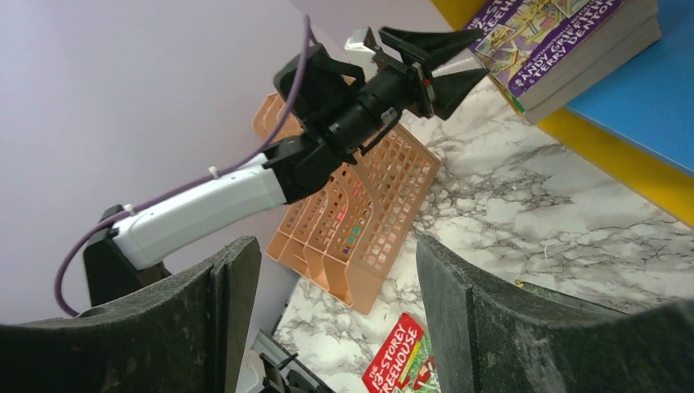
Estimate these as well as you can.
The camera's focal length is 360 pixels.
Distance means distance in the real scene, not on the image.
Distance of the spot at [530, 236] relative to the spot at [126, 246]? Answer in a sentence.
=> The distance separating the spot at [126, 246] and the spot at [530, 236] is roughly 19.4 in.
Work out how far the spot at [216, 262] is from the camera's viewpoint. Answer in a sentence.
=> By my estimate, the spot at [216, 262] is 4.3 in from the camera.
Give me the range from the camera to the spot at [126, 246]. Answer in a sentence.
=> The camera sees the spot at [126, 246] at a depth of 14.5 in.
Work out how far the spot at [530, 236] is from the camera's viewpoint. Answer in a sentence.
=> The spot at [530, 236] sits 18.9 in from the camera.
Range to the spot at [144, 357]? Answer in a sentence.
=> By my estimate, the spot at [144, 357] is 2.6 in from the camera.
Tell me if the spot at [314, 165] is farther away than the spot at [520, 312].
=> yep
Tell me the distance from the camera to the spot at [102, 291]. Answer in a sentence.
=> The estimated depth of the spot at [102, 291] from the camera is 14.5 in.
